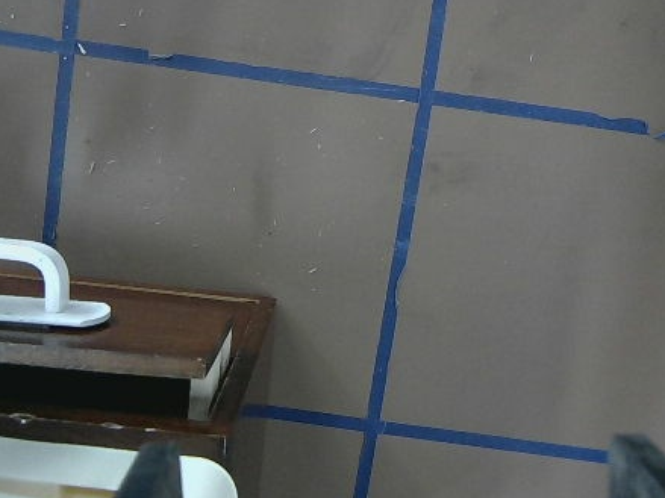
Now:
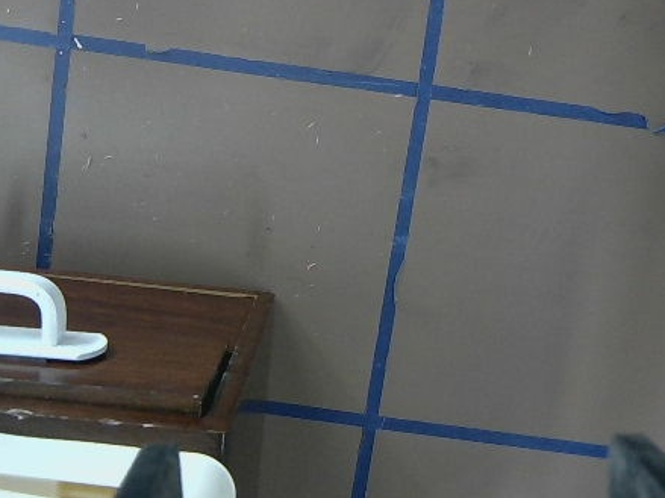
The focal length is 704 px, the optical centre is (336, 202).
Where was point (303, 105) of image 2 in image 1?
[305, 110]
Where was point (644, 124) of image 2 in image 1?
[645, 130]
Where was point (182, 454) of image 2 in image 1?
[183, 458]
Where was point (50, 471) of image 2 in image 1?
[52, 475]
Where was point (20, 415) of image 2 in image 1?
[23, 419]
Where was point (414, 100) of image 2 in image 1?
[416, 106]
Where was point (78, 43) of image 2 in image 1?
[81, 48]
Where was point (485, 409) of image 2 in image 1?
[486, 414]
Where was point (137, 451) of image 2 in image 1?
[137, 453]
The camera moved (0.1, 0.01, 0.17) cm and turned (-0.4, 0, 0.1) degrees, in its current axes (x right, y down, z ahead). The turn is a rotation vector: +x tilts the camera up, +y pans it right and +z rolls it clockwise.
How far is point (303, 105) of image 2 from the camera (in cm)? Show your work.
Match in image 1: (305, 110)
Lens distortion: small
Corrected for the turn = (305, 110) rotated by (0.4, 0, -0.1) degrees = (305, 105)
Disparity in x = 305 - 303 = 2 px, too small to triangulate
Depth by eye: about 47.6 cm
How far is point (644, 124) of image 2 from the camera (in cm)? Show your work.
Match in image 1: (645, 130)
Lens distortion: small
Corrected for the turn = (645, 130) rotated by (0.4, 0, -0.1) degrees = (645, 124)
Disparity in x = 645 - 644 = 1 px, too small to triangulate
Depth by eye: about 47.8 cm
